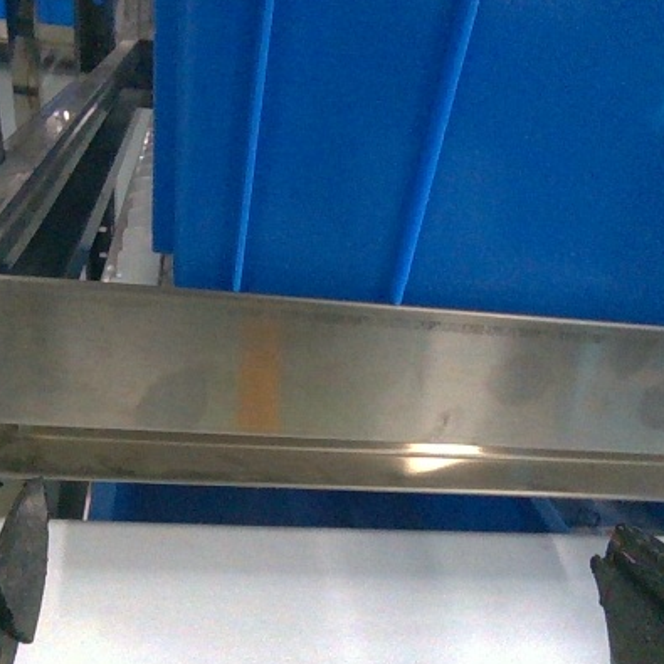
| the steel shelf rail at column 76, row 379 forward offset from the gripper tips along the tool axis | 17.4 centimetres |
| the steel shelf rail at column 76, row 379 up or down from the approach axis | down |
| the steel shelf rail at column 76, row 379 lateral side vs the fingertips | left |
